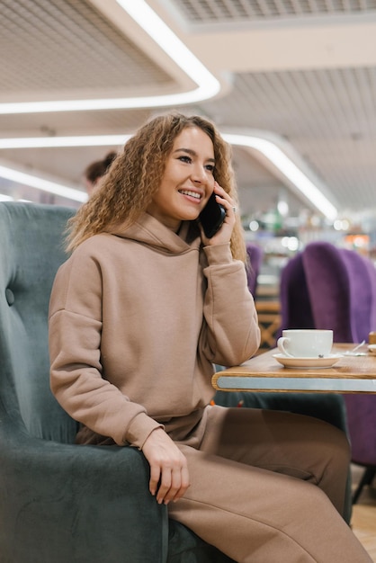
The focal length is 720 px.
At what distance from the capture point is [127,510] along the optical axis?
1.29 m

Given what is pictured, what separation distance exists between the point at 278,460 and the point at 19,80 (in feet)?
22.5

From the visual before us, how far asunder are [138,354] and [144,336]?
0.14 ft

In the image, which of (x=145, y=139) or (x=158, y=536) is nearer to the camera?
(x=158, y=536)

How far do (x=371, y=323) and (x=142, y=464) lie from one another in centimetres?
218

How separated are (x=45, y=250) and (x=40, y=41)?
509 centimetres

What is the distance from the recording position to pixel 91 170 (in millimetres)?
3705

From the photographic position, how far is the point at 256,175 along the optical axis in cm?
1377

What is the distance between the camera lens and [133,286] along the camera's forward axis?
1562mm

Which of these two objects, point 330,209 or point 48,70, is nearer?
point 48,70

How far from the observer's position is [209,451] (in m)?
1.69

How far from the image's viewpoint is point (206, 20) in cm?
580

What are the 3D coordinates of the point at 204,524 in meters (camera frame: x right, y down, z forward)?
(0.03, 0.47, 1.40)

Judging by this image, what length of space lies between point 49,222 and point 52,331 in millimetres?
488

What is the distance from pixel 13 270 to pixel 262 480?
2.59 ft

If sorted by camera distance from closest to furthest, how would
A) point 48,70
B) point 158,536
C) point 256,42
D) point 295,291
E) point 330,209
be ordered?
point 158,536 → point 295,291 → point 256,42 → point 48,70 → point 330,209

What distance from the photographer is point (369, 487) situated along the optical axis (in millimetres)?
3297

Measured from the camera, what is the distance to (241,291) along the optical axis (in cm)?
168

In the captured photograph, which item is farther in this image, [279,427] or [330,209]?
[330,209]

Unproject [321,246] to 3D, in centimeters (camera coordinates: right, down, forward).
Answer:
(56, -15, 306)

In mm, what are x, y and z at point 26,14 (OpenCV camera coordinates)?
(-1301, -2148, 5836)

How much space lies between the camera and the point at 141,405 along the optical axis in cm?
151

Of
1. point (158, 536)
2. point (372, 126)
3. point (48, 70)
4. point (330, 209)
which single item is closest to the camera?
point (158, 536)
